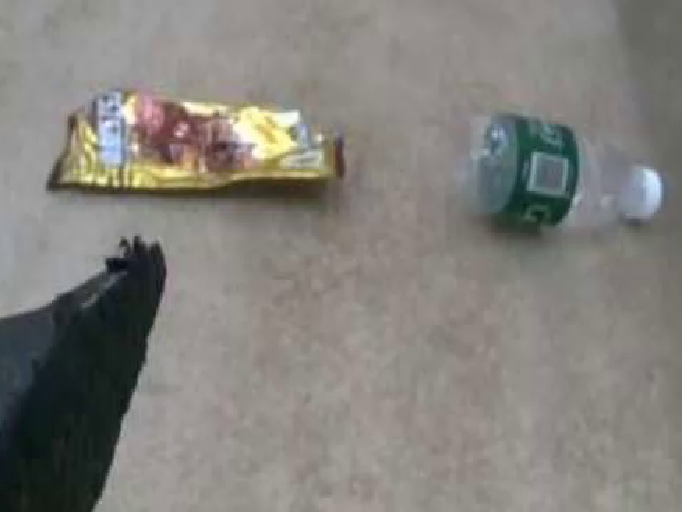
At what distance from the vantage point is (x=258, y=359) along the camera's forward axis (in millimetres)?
423

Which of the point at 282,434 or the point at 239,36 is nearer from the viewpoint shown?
the point at 282,434

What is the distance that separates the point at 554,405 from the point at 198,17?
410mm

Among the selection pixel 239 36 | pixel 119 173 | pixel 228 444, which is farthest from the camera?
pixel 239 36

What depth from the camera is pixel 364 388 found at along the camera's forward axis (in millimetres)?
420

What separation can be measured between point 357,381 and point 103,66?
1.009 ft

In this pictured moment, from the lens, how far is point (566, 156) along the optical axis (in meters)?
0.483

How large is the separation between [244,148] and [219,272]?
0.290ft

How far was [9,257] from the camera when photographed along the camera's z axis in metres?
0.444

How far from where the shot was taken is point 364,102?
1.944ft

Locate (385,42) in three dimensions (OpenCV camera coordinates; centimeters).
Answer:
(4.4, -15.3, 65.4)

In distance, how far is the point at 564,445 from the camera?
0.413m

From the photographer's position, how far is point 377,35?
0.662 meters

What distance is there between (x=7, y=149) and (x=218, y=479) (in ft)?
0.850

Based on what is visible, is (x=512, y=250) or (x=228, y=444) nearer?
(x=228, y=444)

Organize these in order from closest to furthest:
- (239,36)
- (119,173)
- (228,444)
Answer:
(228,444)
(119,173)
(239,36)

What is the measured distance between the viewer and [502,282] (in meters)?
0.489

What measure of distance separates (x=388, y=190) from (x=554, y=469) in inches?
8.18

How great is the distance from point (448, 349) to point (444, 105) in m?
0.221

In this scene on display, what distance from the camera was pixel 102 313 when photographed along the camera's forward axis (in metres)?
0.098

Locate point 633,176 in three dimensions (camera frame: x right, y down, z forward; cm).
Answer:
(23.3, -4.7, 52.5)

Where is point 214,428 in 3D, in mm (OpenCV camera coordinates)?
(-71, 74, 390)

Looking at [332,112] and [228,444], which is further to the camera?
[332,112]
